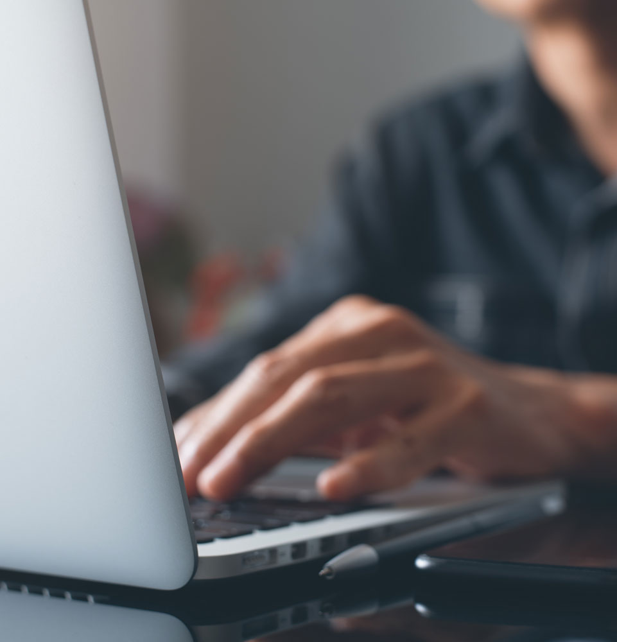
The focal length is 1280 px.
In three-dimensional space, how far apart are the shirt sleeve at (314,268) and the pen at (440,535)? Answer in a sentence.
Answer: It comes to 67.6 centimetres.
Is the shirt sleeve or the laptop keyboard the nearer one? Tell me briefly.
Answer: Going with the laptop keyboard.
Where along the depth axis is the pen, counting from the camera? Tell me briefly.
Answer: 56.6 centimetres from the camera.
